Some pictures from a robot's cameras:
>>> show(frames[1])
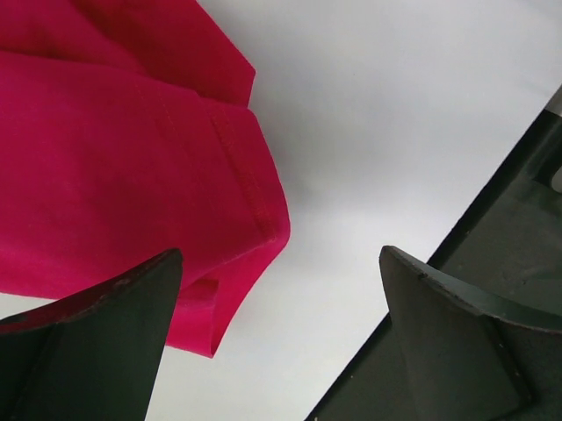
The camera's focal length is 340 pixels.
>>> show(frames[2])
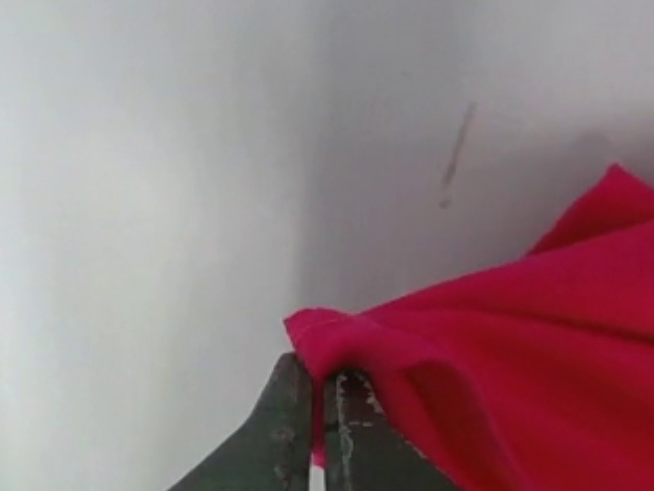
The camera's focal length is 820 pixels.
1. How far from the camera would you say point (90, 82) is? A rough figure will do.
0.19 m.
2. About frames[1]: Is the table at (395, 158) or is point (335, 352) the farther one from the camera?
Point (335, 352).
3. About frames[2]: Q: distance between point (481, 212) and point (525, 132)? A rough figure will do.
0.02 m.
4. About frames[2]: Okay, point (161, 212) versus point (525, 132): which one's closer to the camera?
Point (525, 132).
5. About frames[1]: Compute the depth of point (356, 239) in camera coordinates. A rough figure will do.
0.21 m.
